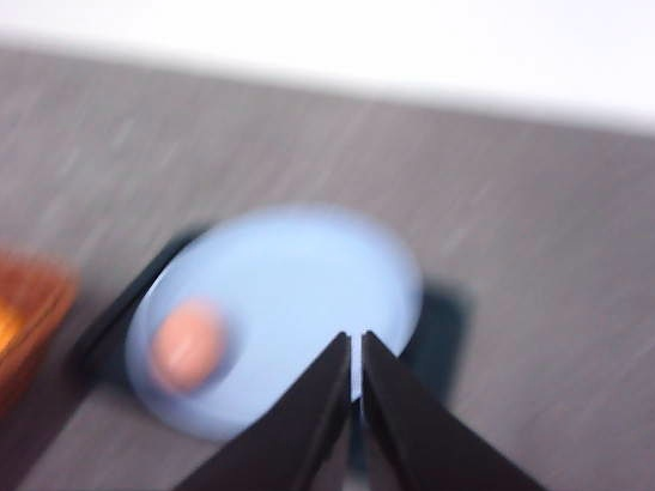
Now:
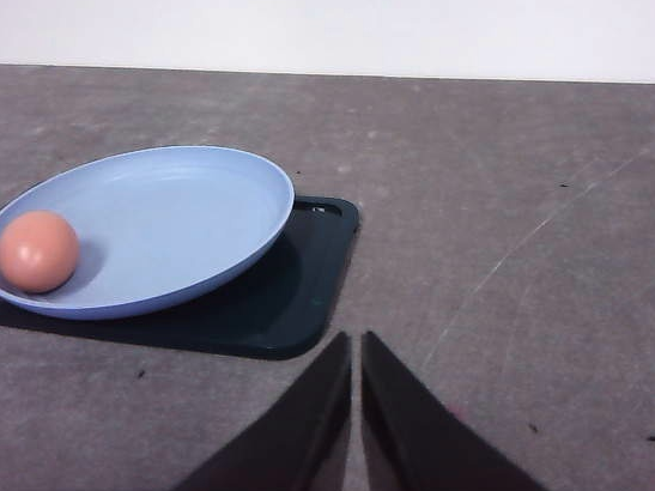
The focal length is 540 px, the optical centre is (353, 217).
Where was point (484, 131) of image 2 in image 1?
[599, 204]
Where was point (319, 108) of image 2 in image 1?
[428, 152]
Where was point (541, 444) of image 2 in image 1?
out of view
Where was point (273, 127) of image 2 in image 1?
[384, 175]
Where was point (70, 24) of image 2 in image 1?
[191, 30]
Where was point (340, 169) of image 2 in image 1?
[451, 242]
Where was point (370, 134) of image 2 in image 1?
[480, 196]
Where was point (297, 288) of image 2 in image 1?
hidden
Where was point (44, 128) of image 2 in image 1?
[173, 154]
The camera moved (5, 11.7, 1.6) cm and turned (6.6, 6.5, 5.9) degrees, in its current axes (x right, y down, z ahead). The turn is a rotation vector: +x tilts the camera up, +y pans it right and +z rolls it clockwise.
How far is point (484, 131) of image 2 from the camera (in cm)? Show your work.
In image 1: (599, 204)
Lens distortion: small
Without the rotation = (599, 204) rotated by (-6.6, -6.5, -5.9) degrees = (529, 244)
Disparity in y = 244 - 131 = 113 px
Pixels from centre = 244 - 217 = 27 px
Depth = (focal length * move down - pixels from centre * move ahead) / disparity = (540 * 11.7 - 27 * 1.6) / 113 = (6318 - 43.2) / 113 = 6274.8 / 113 = 55.5 cm
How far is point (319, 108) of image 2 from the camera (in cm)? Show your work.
In image 1: (428, 152)
Lens distortion: small
Without the rotation = (428, 152) rotated by (-6.6, -6.5, -5.9) degrees = (362, 211)
Disparity in y = 211 - 108 = 103 px
Pixels from centre = 211 - 217 = -6 px
Depth = (focal length * move down - pixels from centre * move ahead) / disparity = (540 * 11.7 - (-6) * 1.6) / 103 = (6318 - (-9.6)) / 103 = 6327.6 / 103 = 61.4 cm
